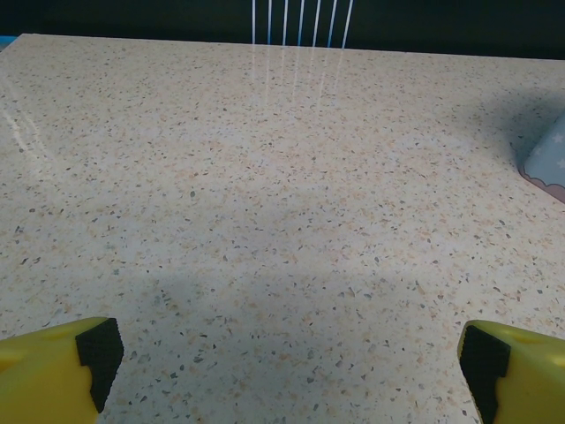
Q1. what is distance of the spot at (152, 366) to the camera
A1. 158 mm

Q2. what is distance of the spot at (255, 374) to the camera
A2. 159 mm

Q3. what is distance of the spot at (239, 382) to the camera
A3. 156 mm

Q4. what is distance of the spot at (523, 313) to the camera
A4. 188 mm

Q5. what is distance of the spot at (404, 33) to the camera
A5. 419 mm

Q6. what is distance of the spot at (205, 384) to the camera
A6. 155 mm

